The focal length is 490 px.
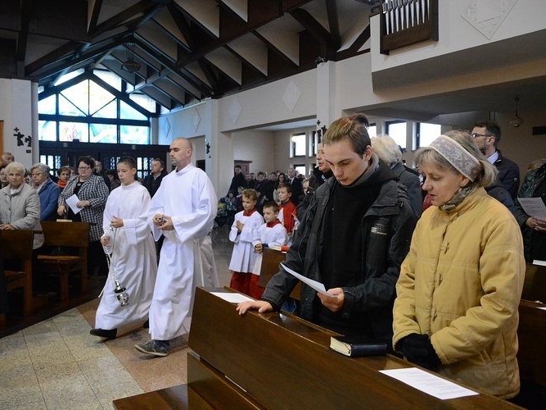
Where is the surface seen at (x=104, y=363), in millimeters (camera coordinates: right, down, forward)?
(-1356, 1275, 3990)

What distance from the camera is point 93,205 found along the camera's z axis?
6579 mm

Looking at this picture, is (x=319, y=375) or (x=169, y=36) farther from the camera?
(x=169, y=36)

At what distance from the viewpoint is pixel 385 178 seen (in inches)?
78.9

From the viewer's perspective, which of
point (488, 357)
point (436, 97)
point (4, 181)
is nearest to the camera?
point (488, 357)

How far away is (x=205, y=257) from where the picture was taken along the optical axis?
4.53 metres

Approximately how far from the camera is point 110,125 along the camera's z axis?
20347 mm

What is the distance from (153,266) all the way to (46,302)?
1.69 metres

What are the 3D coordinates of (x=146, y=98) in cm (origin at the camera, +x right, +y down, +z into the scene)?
(-536, -451, 2105)

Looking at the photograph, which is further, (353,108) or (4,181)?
(353,108)

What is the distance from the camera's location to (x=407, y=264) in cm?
187

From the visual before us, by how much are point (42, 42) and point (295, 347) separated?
43.2 ft

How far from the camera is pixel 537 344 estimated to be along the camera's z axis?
2.10 metres

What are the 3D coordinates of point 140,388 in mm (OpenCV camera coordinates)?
(-929, 1282, 3469)

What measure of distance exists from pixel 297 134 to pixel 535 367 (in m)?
17.6

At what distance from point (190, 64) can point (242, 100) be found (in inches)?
98.5

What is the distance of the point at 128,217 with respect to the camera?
16.1 ft

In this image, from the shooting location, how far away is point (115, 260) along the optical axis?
4.73 meters

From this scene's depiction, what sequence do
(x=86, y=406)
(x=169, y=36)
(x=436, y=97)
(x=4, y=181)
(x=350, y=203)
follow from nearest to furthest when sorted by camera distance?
(x=350, y=203)
(x=86, y=406)
(x=4, y=181)
(x=436, y=97)
(x=169, y=36)

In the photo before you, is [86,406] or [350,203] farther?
[86,406]

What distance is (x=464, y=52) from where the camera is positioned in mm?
6514

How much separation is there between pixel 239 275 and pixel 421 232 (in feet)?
12.6

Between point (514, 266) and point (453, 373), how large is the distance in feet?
1.35
